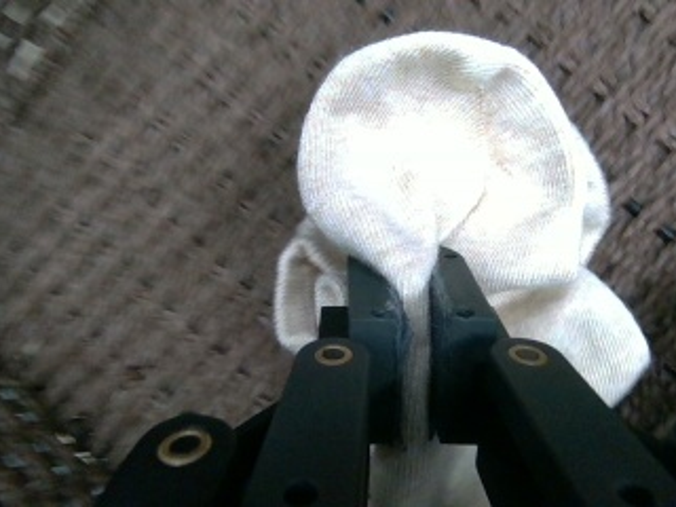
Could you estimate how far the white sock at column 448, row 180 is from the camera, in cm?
10.9 cm
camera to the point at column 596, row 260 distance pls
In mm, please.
127 mm
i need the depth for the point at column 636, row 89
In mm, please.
133 mm
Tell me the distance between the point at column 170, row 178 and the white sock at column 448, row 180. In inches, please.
4.2 in
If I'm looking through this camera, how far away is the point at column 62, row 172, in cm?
17.9 cm
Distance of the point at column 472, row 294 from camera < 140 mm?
yep
